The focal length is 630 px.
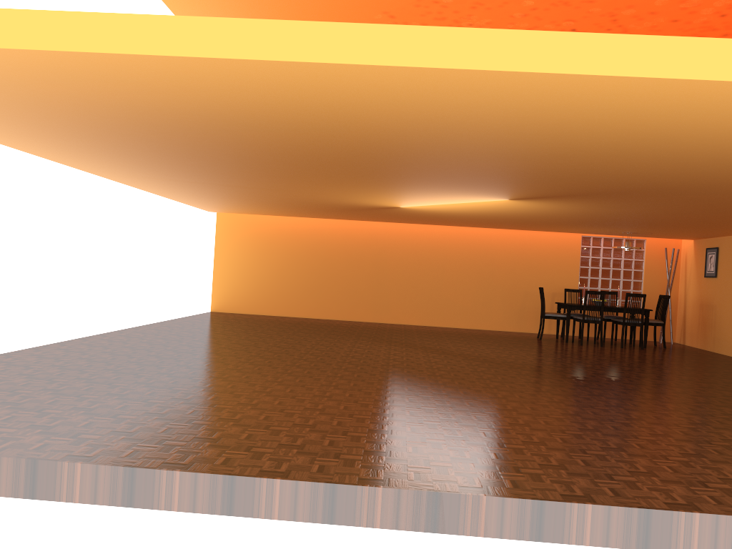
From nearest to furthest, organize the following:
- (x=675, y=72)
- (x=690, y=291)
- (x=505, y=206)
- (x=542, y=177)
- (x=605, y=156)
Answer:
(x=675, y=72), (x=605, y=156), (x=542, y=177), (x=505, y=206), (x=690, y=291)

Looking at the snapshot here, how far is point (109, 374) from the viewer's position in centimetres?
465

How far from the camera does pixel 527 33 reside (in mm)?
2546

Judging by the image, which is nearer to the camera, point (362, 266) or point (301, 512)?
point (301, 512)

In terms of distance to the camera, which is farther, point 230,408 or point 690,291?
point 690,291

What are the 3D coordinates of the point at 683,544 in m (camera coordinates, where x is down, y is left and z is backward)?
(1.07, -1.26, -2.52)

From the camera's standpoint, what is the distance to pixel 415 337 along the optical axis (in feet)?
28.9

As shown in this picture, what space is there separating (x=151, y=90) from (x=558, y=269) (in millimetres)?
8840

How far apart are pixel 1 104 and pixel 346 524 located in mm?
3065

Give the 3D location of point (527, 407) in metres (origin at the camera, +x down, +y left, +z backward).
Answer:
(0.92, -1.12, -4.40)

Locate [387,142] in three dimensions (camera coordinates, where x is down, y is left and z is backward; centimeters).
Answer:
(-85, -14, -410)

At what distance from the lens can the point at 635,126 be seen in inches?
130

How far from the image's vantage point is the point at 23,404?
358 centimetres

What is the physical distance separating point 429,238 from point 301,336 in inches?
147

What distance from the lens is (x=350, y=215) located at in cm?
969

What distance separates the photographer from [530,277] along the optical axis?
1085cm

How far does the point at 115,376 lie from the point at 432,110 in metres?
3.01

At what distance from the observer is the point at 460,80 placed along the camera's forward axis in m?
2.71

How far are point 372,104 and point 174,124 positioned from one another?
144 cm

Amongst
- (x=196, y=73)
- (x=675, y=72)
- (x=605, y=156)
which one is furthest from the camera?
(x=605, y=156)

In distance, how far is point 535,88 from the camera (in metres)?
2.75

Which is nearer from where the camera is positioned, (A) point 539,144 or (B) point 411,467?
(B) point 411,467

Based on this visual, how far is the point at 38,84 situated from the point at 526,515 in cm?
308
